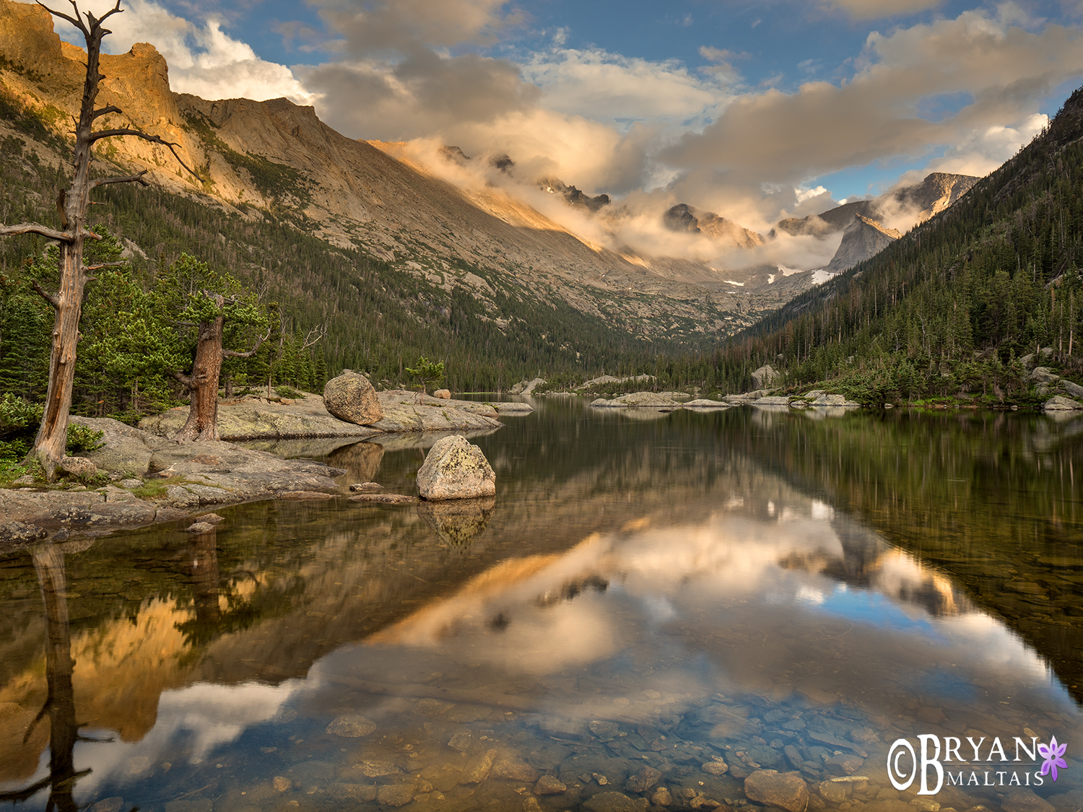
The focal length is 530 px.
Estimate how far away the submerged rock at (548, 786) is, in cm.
576.6
